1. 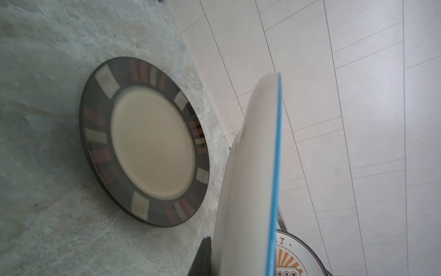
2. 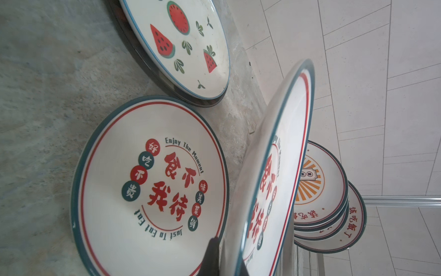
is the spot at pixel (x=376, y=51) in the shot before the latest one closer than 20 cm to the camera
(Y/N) N.
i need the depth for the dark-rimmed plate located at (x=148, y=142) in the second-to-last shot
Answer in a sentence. The dark-rimmed plate located at (x=148, y=142) in the second-to-last shot has a depth from the camera of 23 cm.
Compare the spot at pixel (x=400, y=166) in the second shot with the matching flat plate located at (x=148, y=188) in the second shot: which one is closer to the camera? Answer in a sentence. Between the spot at pixel (x=400, y=166) in the second shot and the matching flat plate located at (x=148, y=188) in the second shot, the one closer to the camera is the matching flat plate located at (x=148, y=188) in the second shot.
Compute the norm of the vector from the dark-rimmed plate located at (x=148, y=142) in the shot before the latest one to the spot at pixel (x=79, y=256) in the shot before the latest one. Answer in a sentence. Measured in 3D, the distance from the dark-rimmed plate located at (x=148, y=142) in the shot before the latest one to the spot at pixel (x=79, y=256) in the shot before the latest one is 13 cm.
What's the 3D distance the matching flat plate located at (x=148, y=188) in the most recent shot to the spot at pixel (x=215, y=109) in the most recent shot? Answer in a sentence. The 3D distance between the matching flat plate located at (x=148, y=188) in the most recent shot and the spot at pixel (x=215, y=109) in the most recent shot comes to 19 cm.
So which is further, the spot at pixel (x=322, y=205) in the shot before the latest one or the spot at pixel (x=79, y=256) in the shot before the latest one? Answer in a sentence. Comparing the spot at pixel (x=322, y=205) in the shot before the latest one with the spot at pixel (x=79, y=256) in the shot before the latest one, the object at greater depth is the spot at pixel (x=322, y=205) in the shot before the latest one.
